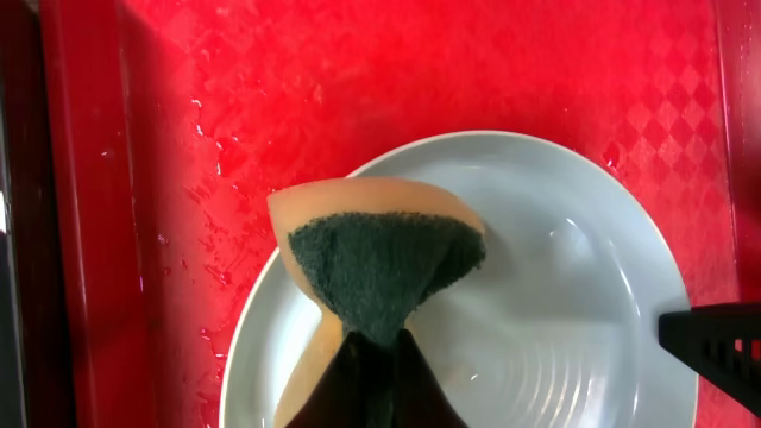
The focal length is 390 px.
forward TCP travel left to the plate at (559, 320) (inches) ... 2
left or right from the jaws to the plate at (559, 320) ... right
